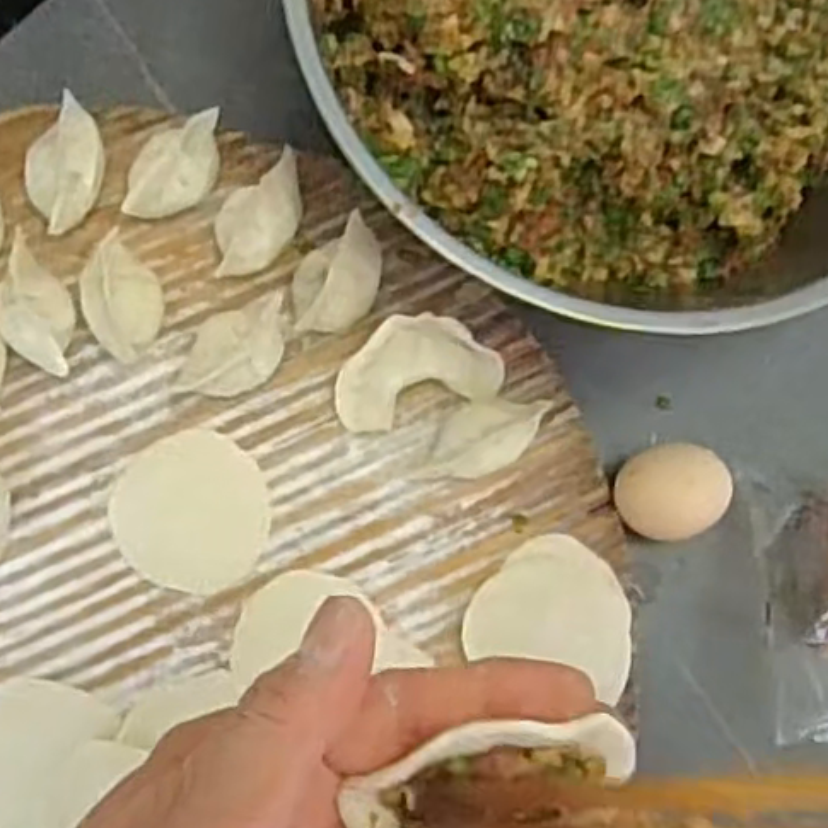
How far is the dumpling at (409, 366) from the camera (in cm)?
43.4
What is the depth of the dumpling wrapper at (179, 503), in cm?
42.9
